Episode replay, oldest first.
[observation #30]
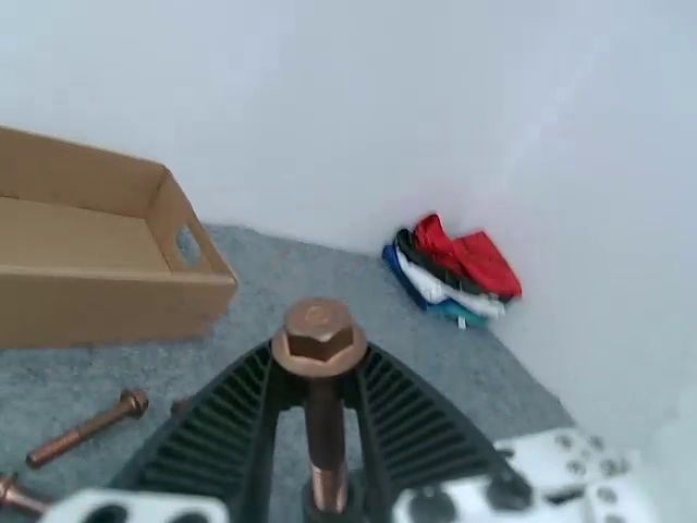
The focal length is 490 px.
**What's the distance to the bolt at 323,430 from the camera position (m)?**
0.13 m

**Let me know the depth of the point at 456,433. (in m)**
0.09 m

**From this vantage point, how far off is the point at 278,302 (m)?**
0.54 m

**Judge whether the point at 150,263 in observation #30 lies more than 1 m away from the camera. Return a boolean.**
false

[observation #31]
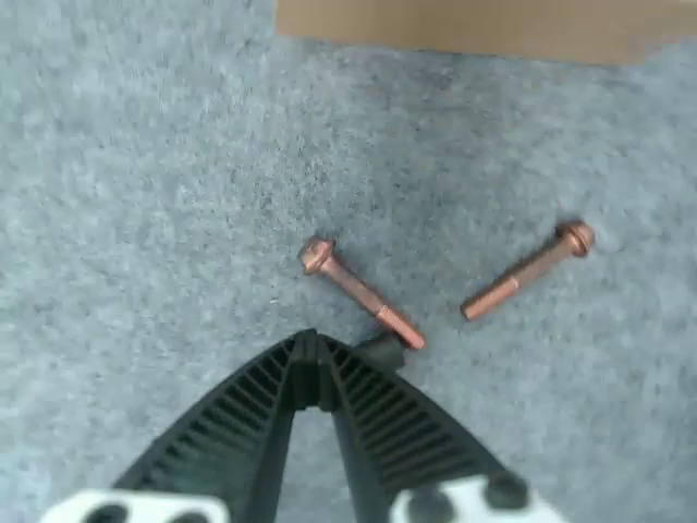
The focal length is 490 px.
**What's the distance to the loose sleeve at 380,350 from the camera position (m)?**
0.23 m

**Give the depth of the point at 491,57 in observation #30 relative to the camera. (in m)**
0.68 m

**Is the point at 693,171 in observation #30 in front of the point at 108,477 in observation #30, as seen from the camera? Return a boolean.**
false

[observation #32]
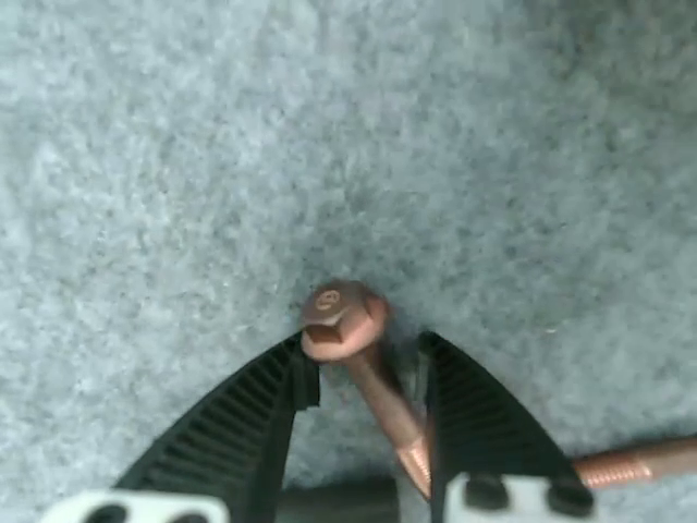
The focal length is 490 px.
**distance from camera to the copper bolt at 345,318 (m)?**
0.10 m

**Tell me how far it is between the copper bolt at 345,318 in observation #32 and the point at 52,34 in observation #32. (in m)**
0.08 m

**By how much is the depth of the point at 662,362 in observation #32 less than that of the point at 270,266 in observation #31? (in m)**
0.10 m

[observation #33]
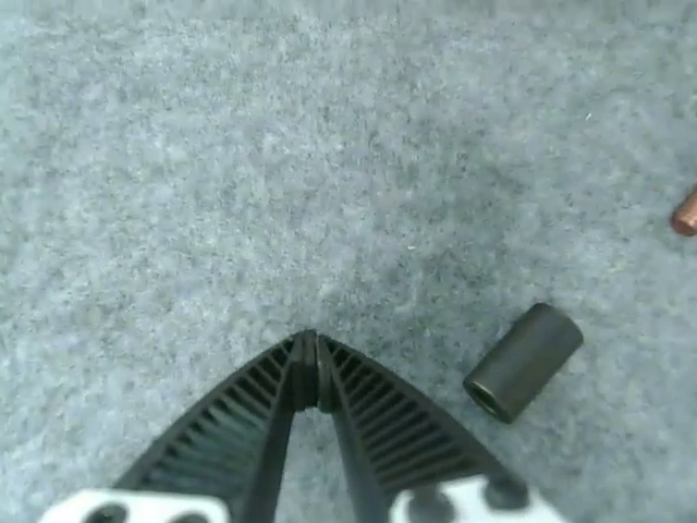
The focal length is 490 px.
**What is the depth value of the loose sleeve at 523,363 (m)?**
0.14 m

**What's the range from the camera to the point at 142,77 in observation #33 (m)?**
0.18 m

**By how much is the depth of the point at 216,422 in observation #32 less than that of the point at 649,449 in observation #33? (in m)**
0.06 m

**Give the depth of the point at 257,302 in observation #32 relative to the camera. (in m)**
0.11 m

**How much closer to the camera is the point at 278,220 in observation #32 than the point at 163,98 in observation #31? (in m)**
0.11 m

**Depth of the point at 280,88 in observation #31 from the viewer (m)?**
0.23 m

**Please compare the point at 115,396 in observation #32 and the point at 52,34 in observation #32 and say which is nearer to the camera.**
the point at 52,34 in observation #32

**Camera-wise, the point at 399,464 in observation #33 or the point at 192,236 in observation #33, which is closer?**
the point at 399,464 in observation #33

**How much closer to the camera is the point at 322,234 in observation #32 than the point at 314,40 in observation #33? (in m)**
0.08 m

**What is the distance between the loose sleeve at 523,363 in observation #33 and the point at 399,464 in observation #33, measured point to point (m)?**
0.07 m

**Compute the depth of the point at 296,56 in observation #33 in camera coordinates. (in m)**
0.19 m

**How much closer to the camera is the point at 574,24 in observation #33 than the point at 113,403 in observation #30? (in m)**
0.13 m

